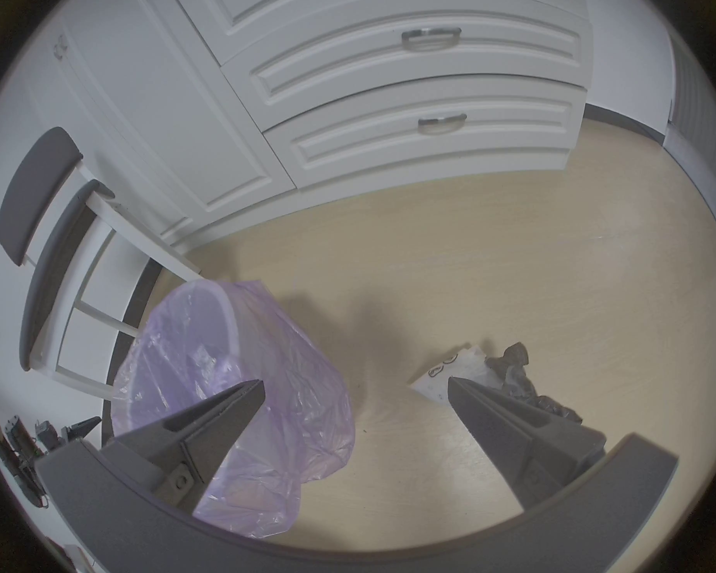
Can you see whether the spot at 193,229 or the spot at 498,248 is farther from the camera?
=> the spot at 193,229
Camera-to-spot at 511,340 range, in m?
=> 0.271 m
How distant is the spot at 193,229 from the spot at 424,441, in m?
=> 0.965 m
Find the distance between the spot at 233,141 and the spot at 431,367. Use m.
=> 0.649 m
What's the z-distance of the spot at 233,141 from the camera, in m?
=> 0.373 m
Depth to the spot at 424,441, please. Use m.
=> 0.244 m
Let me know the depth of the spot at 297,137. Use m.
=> 0.388 m
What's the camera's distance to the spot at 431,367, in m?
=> 0.294 m
